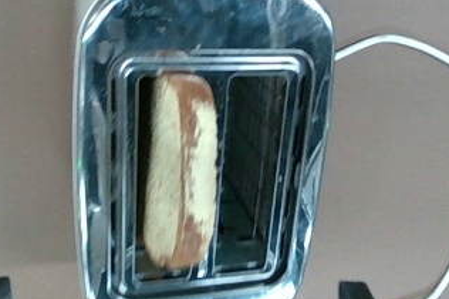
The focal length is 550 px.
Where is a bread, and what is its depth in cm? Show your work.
Pixel: (179, 197)
Edges: (176, 268), (189, 74)
Size in the image = √((189 − 176)² + (268 − 74)²) = 194 px
Physical size ≈ 10.2 cm
Depth = focal length × physical size / size in the image = 550 × 10.2 / 194 = 28.9 cm
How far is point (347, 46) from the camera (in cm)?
52.9
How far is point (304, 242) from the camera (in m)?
0.371
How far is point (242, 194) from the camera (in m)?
0.419
